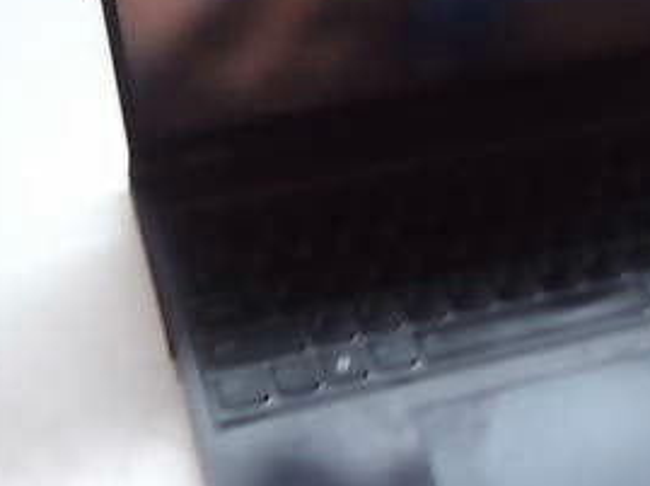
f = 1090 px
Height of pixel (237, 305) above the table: 2.1 cm.
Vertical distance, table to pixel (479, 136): 2.2 cm.
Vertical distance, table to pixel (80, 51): 0.0 cm.
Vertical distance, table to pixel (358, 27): 8.0 cm.
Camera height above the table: 34.3 cm.
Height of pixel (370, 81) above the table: 5.2 cm.
